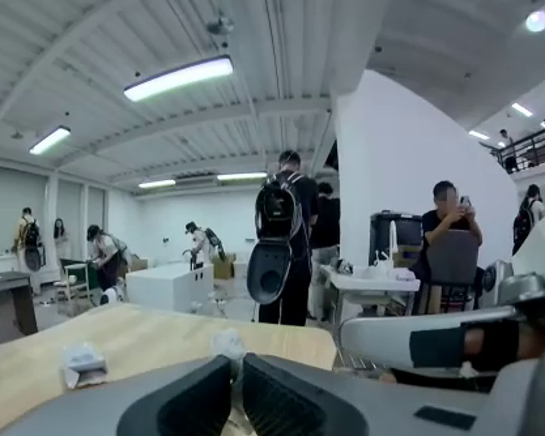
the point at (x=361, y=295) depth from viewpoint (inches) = 41.1
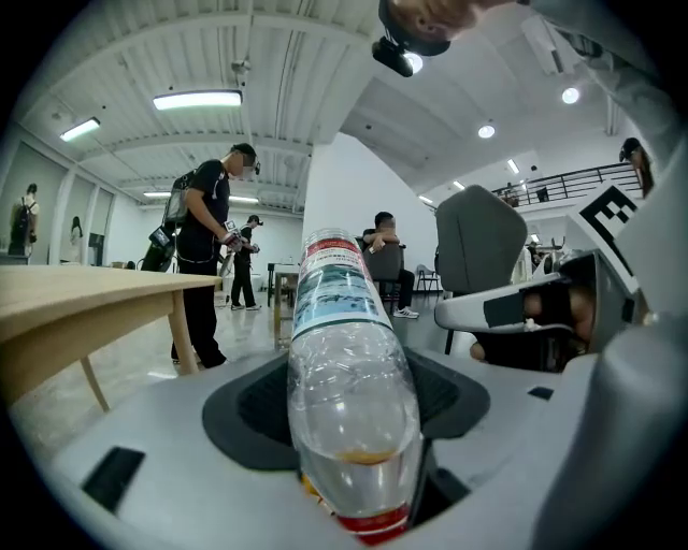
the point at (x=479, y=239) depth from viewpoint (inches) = 19.3
